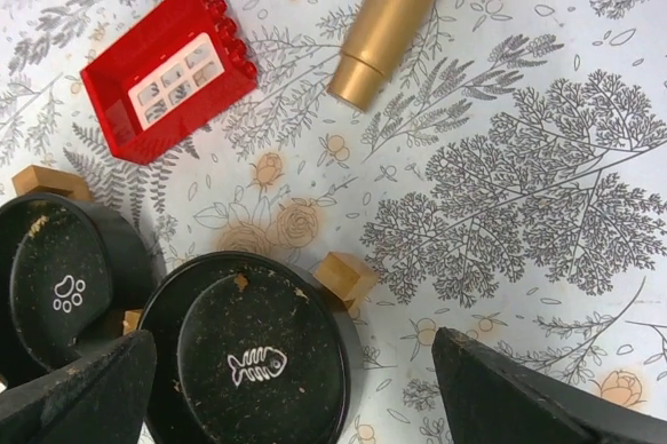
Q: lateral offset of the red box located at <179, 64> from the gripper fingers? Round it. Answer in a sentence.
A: The lateral move that lines the hand up with the red box located at <179, 64> is 8 centimeters left.
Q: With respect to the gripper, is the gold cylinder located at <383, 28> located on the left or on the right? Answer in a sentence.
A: The gold cylinder located at <383, 28> lies to the gripper's right.
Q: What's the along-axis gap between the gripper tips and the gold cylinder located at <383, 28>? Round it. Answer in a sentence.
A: The gold cylinder located at <383, 28> lies ahead of the gripper tips, along the gripper axis, by 17 centimeters.
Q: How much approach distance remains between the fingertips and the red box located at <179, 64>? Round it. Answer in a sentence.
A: The red box located at <179, 64> lies ahead of the gripper tips, along the gripper axis, by 23 centimeters.
